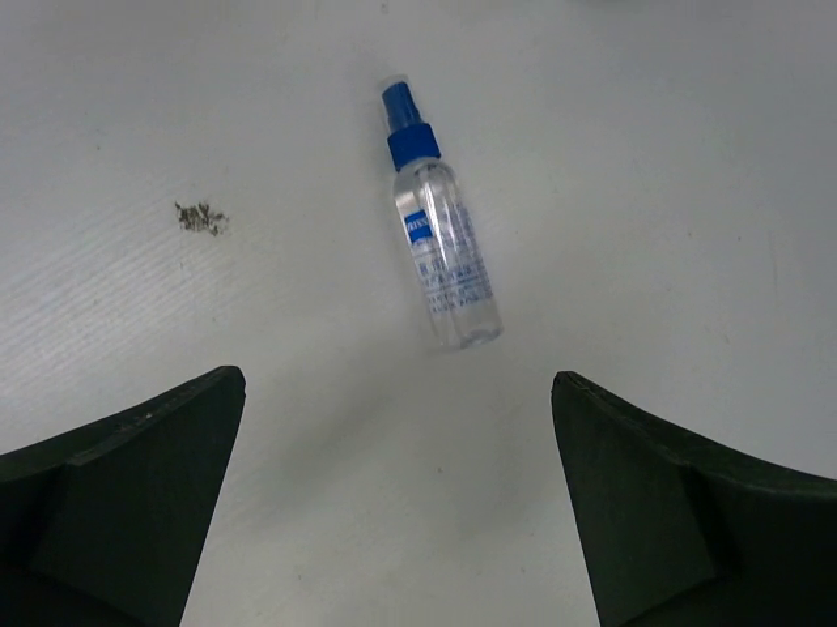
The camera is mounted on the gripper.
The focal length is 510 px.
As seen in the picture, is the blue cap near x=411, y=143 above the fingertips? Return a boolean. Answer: True
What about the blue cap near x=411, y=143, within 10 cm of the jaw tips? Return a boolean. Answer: False
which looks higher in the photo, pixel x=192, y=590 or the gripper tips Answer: The gripper tips
